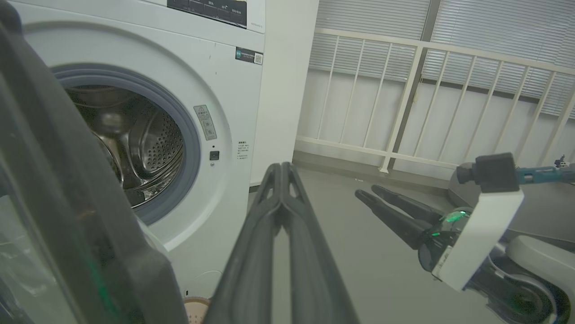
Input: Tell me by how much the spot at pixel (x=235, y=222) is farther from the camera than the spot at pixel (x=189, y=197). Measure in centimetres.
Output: 8.7 centimeters.
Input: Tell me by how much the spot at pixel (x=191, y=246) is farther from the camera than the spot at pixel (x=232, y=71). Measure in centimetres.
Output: 8.2 centimeters.
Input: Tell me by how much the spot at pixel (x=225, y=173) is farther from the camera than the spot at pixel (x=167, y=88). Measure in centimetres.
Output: 12.7 centimeters.
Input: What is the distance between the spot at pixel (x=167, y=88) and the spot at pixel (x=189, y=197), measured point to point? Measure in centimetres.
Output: 25.5 centimeters.
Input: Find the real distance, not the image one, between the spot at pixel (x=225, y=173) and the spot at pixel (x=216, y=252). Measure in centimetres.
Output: 24.2 centimeters.
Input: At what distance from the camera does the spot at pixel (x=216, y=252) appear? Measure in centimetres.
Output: 61.8 centimeters.
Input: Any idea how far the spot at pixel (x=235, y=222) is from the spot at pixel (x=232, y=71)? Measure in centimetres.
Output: 39.9 centimeters.
